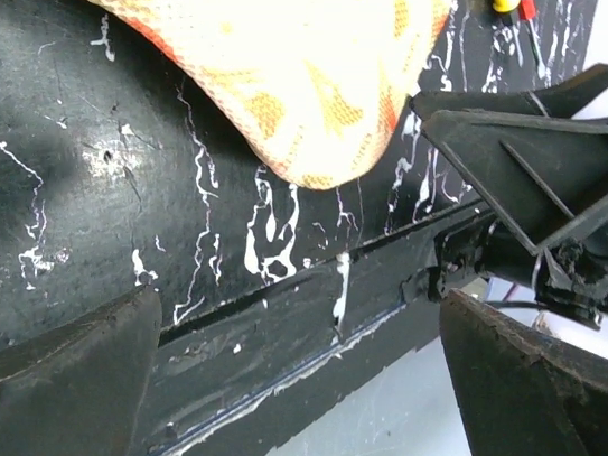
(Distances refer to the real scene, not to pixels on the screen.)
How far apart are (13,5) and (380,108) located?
0.523 feet

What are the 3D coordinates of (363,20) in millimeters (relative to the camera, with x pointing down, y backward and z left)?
(-91, -215, -26)

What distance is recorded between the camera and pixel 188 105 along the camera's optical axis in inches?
8.48

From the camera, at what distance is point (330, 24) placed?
19.7 centimetres

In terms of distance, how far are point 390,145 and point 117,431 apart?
0.266 m

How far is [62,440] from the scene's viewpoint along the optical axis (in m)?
0.090

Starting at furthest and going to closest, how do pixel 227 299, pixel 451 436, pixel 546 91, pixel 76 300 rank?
pixel 451 436 → pixel 546 91 → pixel 227 299 → pixel 76 300

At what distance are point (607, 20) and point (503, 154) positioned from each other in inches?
20.29

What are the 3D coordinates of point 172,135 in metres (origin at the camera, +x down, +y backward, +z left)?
(-0.041, -0.213, 0.057)

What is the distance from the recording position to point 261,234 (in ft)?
0.881

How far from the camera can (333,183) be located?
0.233 meters

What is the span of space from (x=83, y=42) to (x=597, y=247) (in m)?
0.274

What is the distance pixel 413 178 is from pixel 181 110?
0.209 meters

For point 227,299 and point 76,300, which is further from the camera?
point 227,299

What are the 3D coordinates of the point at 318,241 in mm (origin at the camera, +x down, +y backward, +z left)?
(9, -307, -9)

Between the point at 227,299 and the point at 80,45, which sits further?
the point at 227,299

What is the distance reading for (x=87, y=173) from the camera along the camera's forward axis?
0.625 ft

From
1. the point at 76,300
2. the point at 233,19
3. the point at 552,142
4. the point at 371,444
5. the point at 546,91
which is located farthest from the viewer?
the point at 371,444

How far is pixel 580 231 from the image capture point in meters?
0.229

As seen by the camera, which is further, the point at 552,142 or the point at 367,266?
the point at 367,266

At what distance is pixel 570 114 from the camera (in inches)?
11.46

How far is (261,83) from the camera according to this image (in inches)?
6.97

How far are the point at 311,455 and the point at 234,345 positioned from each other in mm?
148
